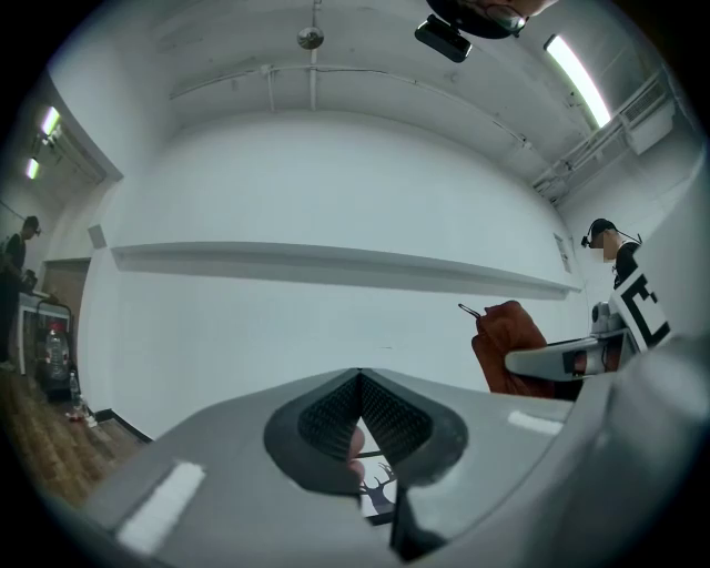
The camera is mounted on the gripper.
Compare the depth of pixel column 262, row 306 and pixel column 500, row 264; which is closer to the camera?
A: pixel column 262, row 306 B: pixel column 500, row 264
A
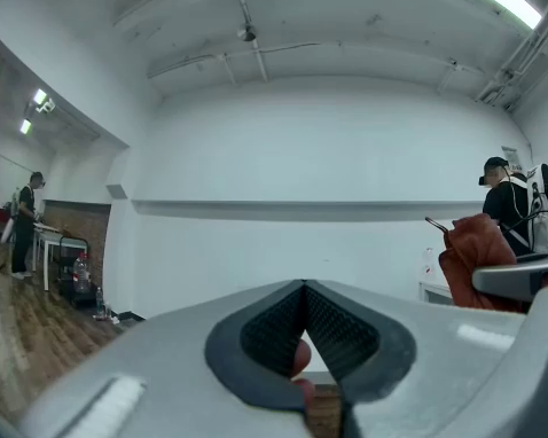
Compare the depth of pixel column 162, row 100 and pixel column 269, row 273; which is closer to the camera?
A: pixel column 162, row 100 B: pixel column 269, row 273
B
